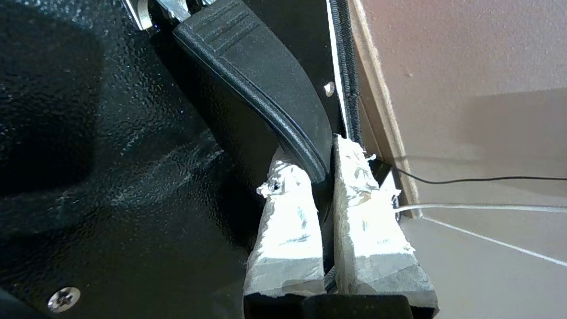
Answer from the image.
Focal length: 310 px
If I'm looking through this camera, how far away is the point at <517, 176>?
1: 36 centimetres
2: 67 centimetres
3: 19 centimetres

1: 36 centimetres

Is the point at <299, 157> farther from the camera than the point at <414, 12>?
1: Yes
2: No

2: No

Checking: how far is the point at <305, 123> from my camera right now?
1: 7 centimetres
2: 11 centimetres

2: 11 centimetres

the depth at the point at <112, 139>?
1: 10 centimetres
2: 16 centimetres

1: 10 centimetres

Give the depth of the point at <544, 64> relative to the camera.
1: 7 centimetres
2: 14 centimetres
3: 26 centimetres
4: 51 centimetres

3: 26 centimetres

